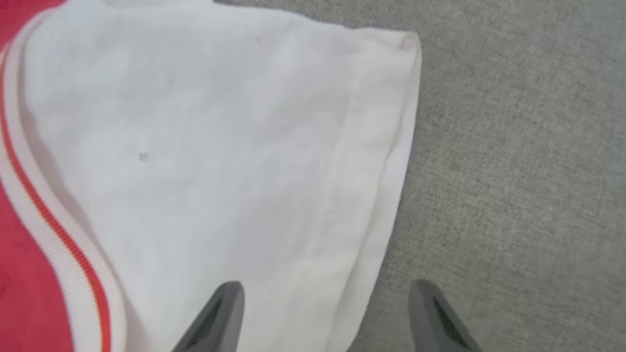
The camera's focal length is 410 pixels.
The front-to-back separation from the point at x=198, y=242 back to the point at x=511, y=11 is 0.042 m.
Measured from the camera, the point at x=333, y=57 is 0.132 m away.
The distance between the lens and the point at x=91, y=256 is 0.116 m.
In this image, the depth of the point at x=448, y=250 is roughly 0.134 m.
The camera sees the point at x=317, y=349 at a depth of 0.117 m.
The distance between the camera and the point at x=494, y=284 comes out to 0.131 m.
